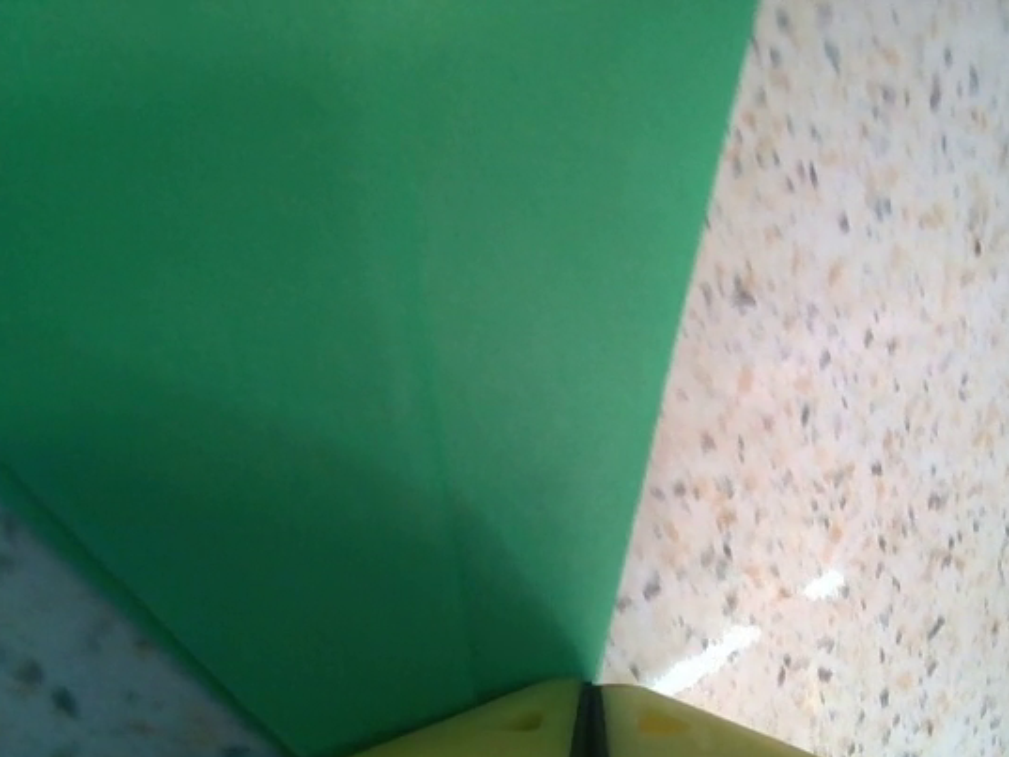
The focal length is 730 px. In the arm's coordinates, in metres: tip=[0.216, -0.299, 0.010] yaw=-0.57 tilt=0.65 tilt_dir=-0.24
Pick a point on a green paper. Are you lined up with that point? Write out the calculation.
Green paper: at (337, 267)
Where the gripper would land if lowered vertically: (581, 710)
Offset right in the image ≈ -0.026 m
Offset up in the image ≈ 0.057 m
Image right, in the arm's axes = (cos(yaw), sin(yaw)) = (cos(-0.57), sin(-0.57)) = (0.842, -0.540)
Image up, in the arm's axes = (-sin(yaw), cos(yaw)) = (0.540, 0.842)
Move = offset right · image right + offset up · image up = -0.026 · (0.842, -0.540) + 0.057 · (0.540, 0.842) = (0.009, 0.062) m
Goal = tip + move = (0.216, -0.299) + (0.009, 0.062) = (0.225, -0.237) m
Length of the move = √(0.009² + 0.062²) = 0.063 m
Lined up (within 0.02 m)? 0.063 ≥ 0.02, so no
